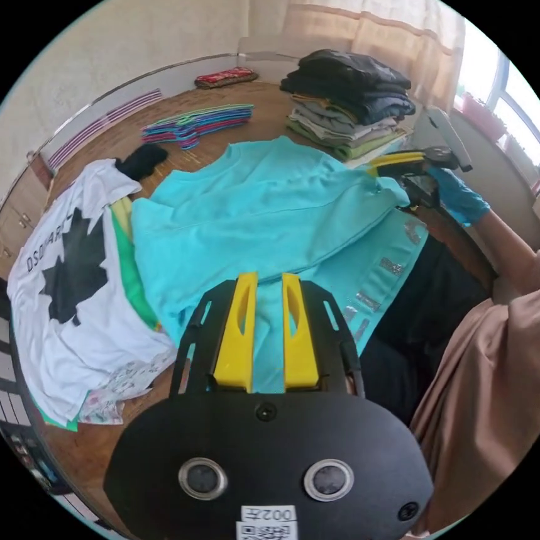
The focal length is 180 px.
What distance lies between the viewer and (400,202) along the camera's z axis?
0.941 feet

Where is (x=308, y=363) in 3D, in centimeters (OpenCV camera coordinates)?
(1.5, 3.8, 6.5)

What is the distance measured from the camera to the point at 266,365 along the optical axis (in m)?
0.193

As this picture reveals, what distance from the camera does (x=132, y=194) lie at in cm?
40.6

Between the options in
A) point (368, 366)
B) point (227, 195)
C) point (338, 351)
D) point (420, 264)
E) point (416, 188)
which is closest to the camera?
point (338, 351)

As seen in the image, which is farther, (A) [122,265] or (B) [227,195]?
(B) [227,195]

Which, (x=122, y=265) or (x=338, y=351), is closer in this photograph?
(x=338, y=351)

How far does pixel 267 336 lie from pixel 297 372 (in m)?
0.156

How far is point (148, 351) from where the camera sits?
0.870 ft

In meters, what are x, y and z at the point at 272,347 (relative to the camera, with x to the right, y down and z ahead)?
(0.003, 0.093, 0.203)

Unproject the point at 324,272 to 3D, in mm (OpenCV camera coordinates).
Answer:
(97, 4, 307)

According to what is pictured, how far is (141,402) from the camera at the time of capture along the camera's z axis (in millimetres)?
632

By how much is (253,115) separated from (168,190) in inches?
25.49

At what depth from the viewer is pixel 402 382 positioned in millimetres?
163

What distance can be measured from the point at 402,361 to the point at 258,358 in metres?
0.205

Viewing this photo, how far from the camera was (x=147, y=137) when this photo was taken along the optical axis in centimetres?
54.5

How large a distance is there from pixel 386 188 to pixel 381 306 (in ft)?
0.823

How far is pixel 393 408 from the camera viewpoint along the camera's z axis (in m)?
0.139

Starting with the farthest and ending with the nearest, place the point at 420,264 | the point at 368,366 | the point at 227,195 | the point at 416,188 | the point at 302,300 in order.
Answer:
the point at 416,188 → the point at 227,195 → the point at 420,264 → the point at 368,366 → the point at 302,300

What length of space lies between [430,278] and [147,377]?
79.2cm

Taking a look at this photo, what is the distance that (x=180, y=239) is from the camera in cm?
29.5

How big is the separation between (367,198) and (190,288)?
0.369m

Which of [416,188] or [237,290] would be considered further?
[416,188]
